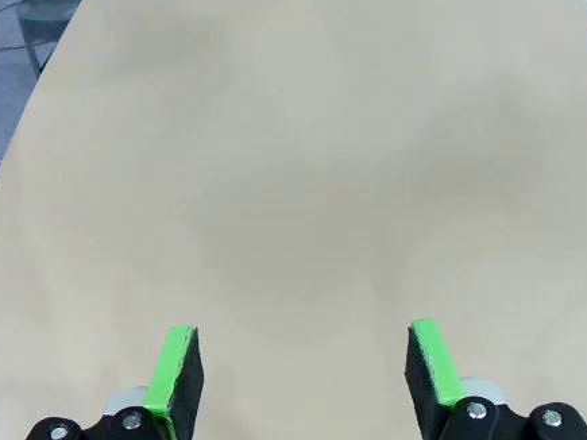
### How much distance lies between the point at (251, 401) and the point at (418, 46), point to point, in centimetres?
34.9 cm.

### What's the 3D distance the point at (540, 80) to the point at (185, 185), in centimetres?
35.0 cm.

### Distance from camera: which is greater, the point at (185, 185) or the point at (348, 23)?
The point at (348, 23).

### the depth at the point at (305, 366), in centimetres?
31.3 cm.

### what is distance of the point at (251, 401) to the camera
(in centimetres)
30.3 cm.

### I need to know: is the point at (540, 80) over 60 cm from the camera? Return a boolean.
False

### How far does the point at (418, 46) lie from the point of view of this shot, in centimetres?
44.1 cm.

